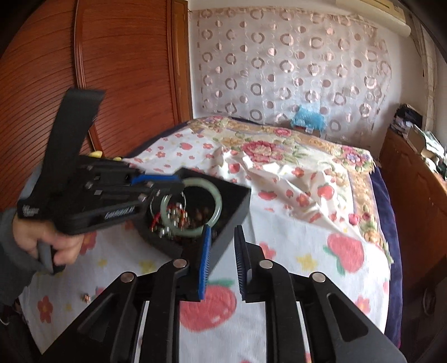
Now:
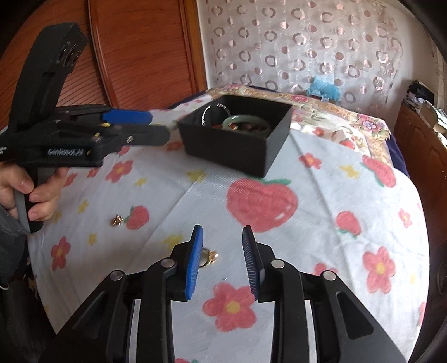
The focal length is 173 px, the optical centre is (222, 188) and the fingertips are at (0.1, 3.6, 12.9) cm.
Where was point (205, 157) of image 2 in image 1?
[155, 245]
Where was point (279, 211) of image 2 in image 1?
[216, 313]
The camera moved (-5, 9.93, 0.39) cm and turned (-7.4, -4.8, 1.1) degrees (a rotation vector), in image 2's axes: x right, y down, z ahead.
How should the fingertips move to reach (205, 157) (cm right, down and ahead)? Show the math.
Same point in image 1: (155, 245)
Lens distortion: too large to triangulate
Depth by eye ~ 23.5 cm
Right of the camera = (x - centre x) * depth / focal length = (205 - 222) * 23.5 / 173 = -2.3 cm
Down from the camera = (y - centre y) * depth / focal length = (157 - 188) * 23.5 / 173 = -4.2 cm
Offset = (right, down, depth) - fingertips = (-2.3, -4.2, 23.5) - (0.1, 3.6, 12.9) = (-2.4, -7.8, 10.6) cm
Would closing now pinch that exact spot? no
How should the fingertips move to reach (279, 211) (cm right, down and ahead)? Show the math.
Same point in image 1: (216, 313)
Lens distortion: too large to triangulate
Depth by eye ~ 17.2 cm
Right of the camera ~ 5.9 cm
Down from the camera ~ 2.4 cm
Offset = (right, down, depth) - fingertips = (5.9, 2.4, 17.2) - (0.1, 3.6, 12.9) = (5.8, -1.2, 4.3) cm
Would closing now pinch that exact spot? no
